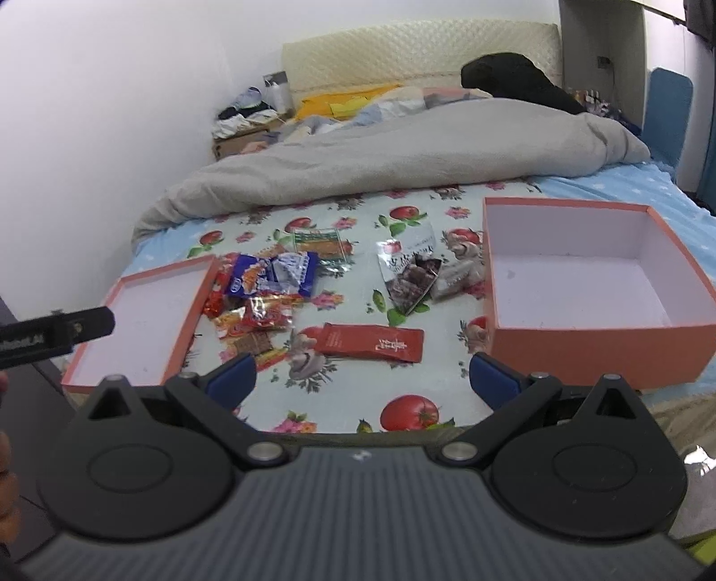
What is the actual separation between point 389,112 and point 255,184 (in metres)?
0.599

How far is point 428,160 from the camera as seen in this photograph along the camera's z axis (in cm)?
80.4

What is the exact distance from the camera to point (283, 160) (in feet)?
3.047

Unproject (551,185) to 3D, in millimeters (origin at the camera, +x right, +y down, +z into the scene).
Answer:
(494, -238, 754)

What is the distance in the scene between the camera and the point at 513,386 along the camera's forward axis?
0.304ft

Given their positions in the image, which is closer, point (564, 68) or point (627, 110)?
point (627, 110)

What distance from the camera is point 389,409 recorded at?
37.8 cm

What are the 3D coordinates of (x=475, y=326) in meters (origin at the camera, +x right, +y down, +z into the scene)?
(0.161, 0.074, 0.461)

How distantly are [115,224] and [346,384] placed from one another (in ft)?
4.445

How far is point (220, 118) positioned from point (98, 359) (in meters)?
1.861

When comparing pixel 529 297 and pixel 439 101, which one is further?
pixel 439 101

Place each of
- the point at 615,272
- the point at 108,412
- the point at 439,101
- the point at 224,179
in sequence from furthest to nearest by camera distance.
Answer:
the point at 439,101 → the point at 224,179 → the point at 615,272 → the point at 108,412

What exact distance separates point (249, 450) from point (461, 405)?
1.176 feet

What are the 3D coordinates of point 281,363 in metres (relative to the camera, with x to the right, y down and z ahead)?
(-0.120, 0.128, 0.460)

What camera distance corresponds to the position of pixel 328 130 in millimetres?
1367

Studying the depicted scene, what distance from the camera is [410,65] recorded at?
1766mm

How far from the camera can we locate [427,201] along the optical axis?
30.66 inches

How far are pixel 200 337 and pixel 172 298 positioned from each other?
17.0 centimetres

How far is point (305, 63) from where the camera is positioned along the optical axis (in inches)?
72.49

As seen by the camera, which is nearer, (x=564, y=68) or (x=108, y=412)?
(x=108, y=412)

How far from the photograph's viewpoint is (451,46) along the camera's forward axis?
165.3 cm

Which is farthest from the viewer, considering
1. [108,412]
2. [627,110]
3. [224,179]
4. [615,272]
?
[627,110]

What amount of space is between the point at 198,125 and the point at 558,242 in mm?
2003
